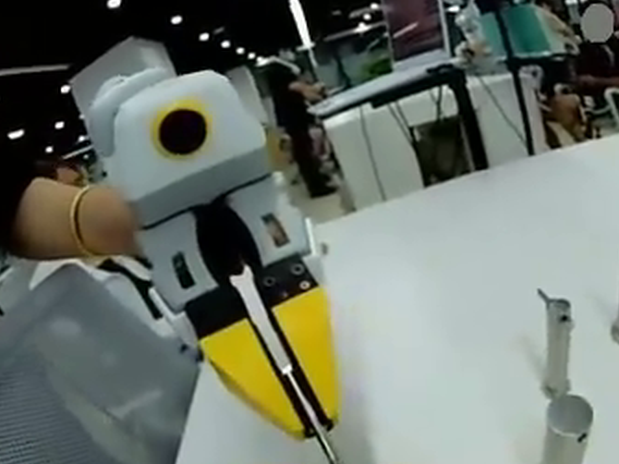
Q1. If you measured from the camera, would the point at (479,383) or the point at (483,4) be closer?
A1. point at (479,383)

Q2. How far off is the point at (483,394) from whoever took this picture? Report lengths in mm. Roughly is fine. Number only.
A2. 206

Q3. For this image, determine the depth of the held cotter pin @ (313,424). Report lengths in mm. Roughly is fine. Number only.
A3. 110

